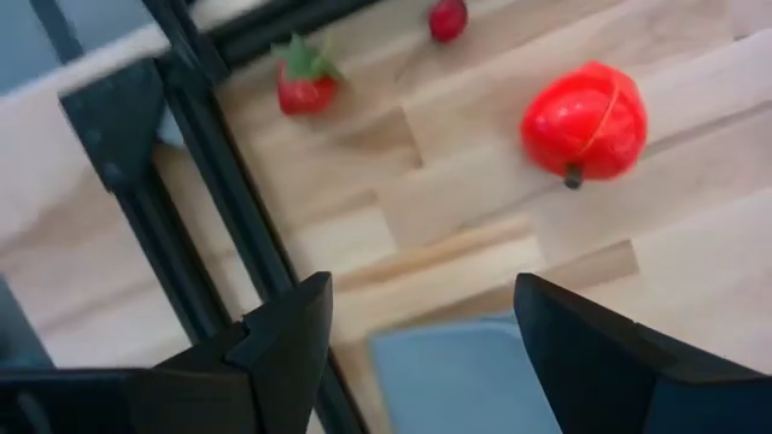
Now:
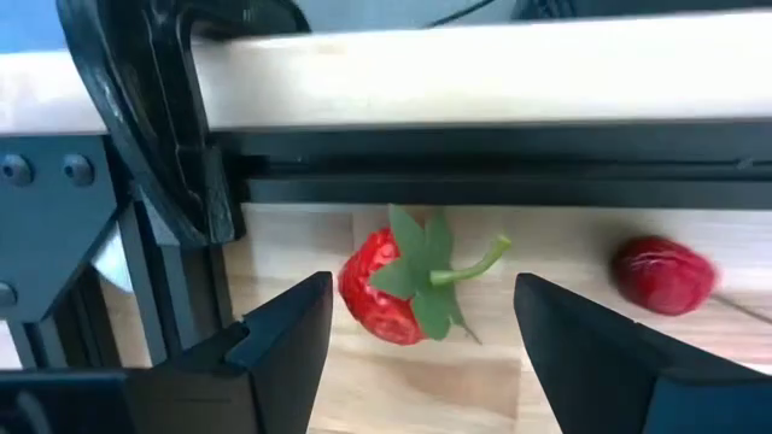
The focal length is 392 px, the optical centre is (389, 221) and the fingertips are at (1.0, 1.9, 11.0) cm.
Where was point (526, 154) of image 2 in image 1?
out of view
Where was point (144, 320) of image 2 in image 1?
[195, 159]
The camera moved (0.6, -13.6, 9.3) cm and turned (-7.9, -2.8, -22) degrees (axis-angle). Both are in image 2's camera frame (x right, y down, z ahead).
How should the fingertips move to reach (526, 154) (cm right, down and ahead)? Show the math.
In image 1: out of view, so can't triangulate
Estimated depth ≈ 9.3 cm
Right of the camera = (x - centre x) * depth / focal length = (526 - 389) * 9.3 / 392 = 3.3 cm
Down from the camera = (y - centre y) * depth / focal length = (154 - 221) * 9.3 / 392 = -1.6 cm
From the fingertips = (right, down, depth) - fingertips = (3.3, -1.6, 9.3) - (1.0, 1.9, 11.0) = (2.3, -3.5, -1.7) cm
Is that point where the fingertips would close? no
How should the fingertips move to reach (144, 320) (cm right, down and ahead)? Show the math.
In image 1: (195, 159)
Lens distortion: small
Without the rotation = (195, 159) rotated by (7.9, 2.8, 22) degrees = (258, 38)
Parallax in y = 38 - 320 = -282 px
Pixels from centre = 38 - 221 = -183 px
Depth = (focal length * move down - pixels from centre * move ahead) / parallax = (392 * (-13.6) - (-183) * 9.3) / (-282) = (-5331.2 - (-1701.9)) / (-282) = -3629.3 / (-282) = 12.9 cm
Right of the camera = (x - centre x) * depth / focal length = (144 - 389) * 12.9 / 392 = -8.1 cm
Down from the camera = (y - centre y) * depth / focal length = (320 - 221) * 12.9 / 392 = 3.3 cm
From the fingertips = (right, down, depth) - fingertips = (-8.1, 3.3, 12.9) - (1.0, 1.9, 11.0) = (-9.1, 1.4, 1.9) cm
Is that point where the fingertips would close? no
